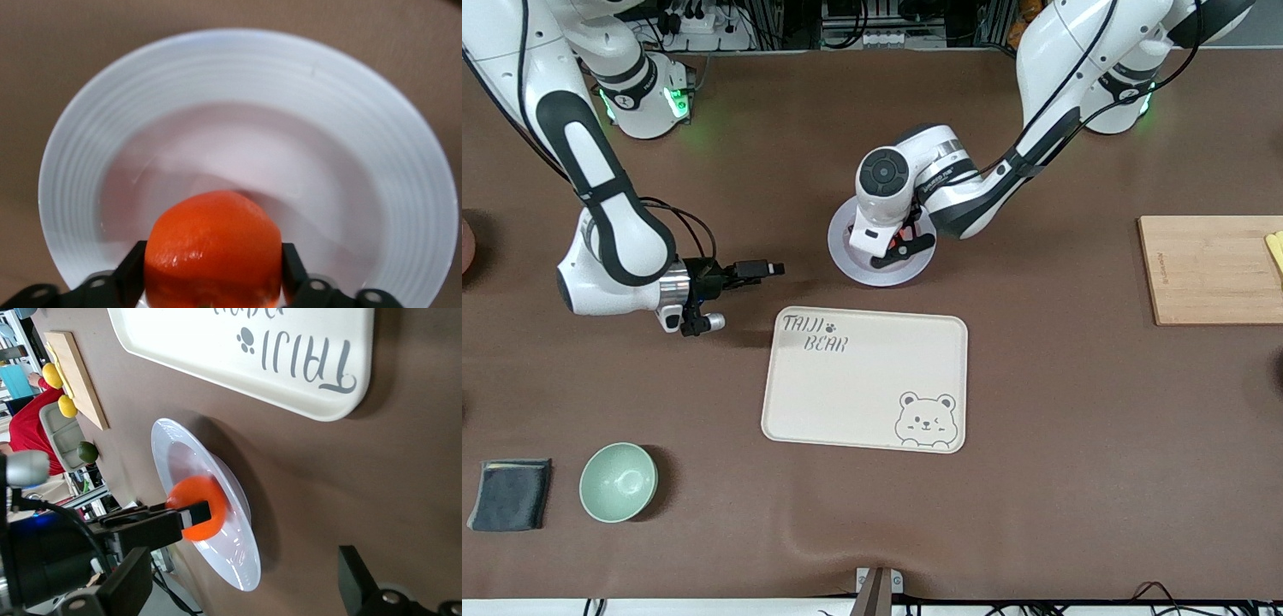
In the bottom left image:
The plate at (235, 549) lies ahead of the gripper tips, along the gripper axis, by 21 cm.
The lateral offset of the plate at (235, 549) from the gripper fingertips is 2 cm left.
